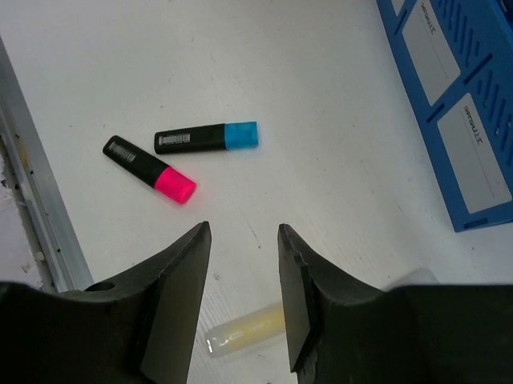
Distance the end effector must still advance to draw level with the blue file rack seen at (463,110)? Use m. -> 0.128 m in the pointing direction.
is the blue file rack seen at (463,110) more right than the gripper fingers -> yes
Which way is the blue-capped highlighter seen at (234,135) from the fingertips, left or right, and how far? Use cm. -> Looks like 1.7 cm left.
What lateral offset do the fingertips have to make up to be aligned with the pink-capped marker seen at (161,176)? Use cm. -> Roughly 8.6 cm left.
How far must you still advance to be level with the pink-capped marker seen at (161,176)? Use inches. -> The pink-capped marker seen at (161,176): 4.8 in.
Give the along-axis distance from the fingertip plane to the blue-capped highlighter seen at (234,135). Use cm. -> Close to 16.0 cm.
